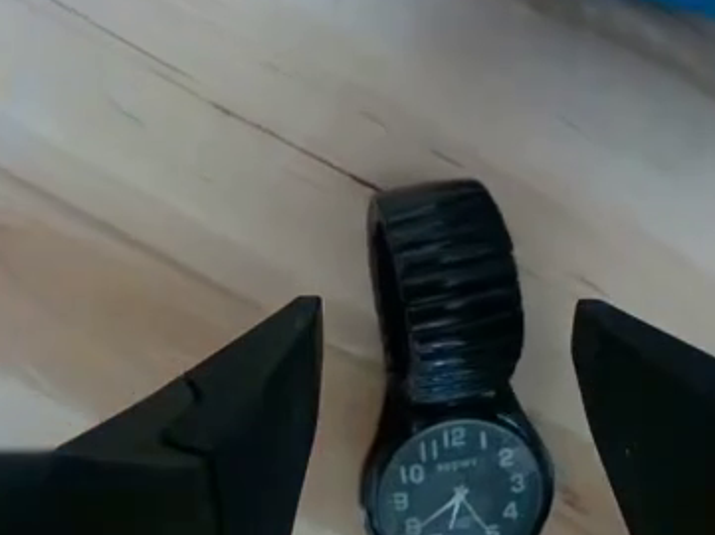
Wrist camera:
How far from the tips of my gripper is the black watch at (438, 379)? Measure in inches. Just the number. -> 0.4
